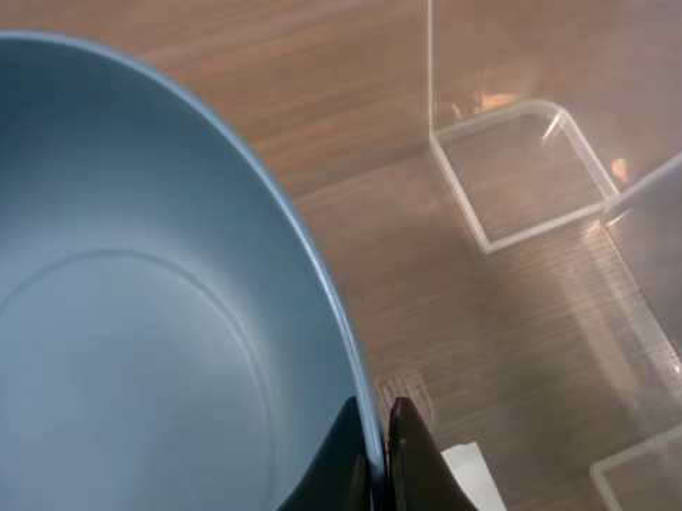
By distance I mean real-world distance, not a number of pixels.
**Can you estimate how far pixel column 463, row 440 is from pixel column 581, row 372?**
60 mm.

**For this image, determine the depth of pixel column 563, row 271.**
209 mm.

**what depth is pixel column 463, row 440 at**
189 mm.

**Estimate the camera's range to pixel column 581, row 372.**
193 mm.

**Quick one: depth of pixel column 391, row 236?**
223 mm.

